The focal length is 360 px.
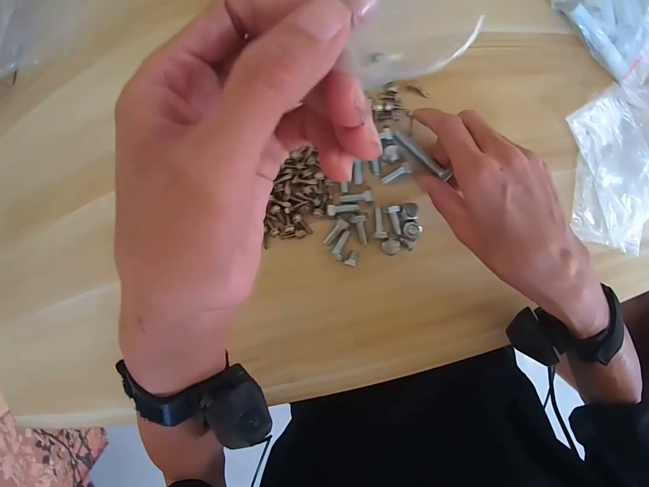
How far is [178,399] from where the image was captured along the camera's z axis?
0.170 m

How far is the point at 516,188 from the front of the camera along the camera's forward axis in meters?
0.189

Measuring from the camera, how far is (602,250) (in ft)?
0.888

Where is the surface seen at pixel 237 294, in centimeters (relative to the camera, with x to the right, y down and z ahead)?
(-3.5, 2.0, 14.0)

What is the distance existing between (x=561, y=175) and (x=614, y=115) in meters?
0.089

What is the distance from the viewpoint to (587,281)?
7.40 inches

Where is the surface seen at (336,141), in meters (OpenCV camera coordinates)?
(0.003, -0.034, 0.114)

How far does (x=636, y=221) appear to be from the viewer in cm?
26.0

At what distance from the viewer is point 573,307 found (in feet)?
0.601

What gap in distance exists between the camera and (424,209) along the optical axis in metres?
0.277

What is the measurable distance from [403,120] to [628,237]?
25.9cm

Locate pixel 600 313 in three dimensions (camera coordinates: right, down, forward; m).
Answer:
(0.194, 0.048, 0.194)

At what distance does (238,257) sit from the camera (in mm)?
136

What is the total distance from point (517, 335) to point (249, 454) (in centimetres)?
33.4

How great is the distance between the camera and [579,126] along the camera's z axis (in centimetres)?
24.1
